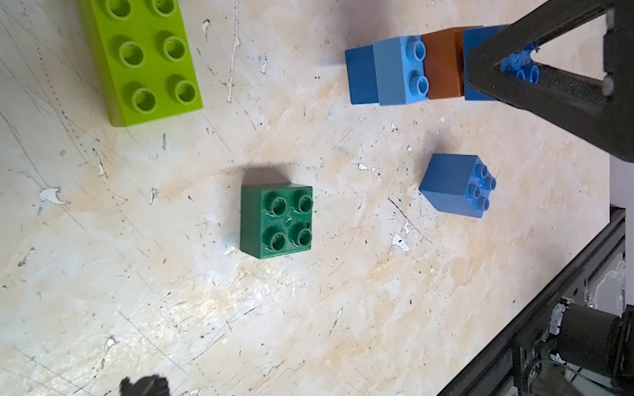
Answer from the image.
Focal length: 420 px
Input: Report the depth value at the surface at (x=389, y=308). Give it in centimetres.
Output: Approximately 30.0 cm.
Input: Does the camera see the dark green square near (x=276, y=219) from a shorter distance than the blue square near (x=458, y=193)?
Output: Yes.
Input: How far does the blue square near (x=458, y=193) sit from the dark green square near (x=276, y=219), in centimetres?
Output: Approximately 14.2 cm.
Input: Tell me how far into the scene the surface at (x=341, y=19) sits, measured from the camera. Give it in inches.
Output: Approximately 9.6 in.
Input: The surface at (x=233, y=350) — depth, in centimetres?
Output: Approximately 22.2 cm.
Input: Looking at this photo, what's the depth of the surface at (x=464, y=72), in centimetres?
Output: Approximately 19.2 cm.
